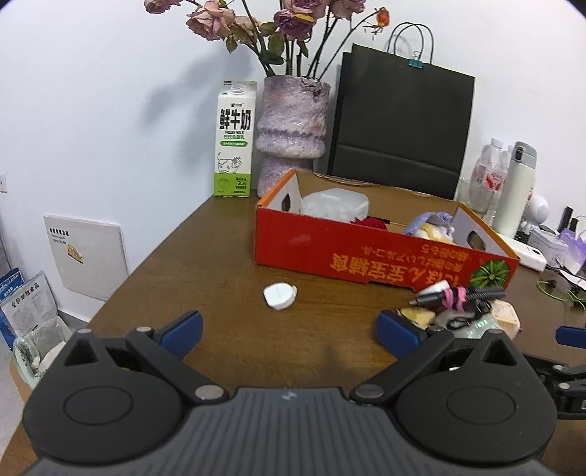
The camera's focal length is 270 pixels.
Operator: From this vantage point, how far off is pixel <224, 243>? Roughly is fine. Reply in plain English.
Robot: Somewhere near 36 cm.
Operator: How far is pixel <171, 246> from me, looking through this camera? Roughly is fine. Reply in plain English.
Robot: Maybe 34 cm.
Operator: Do you have the small white case in sight?
Robot: yep
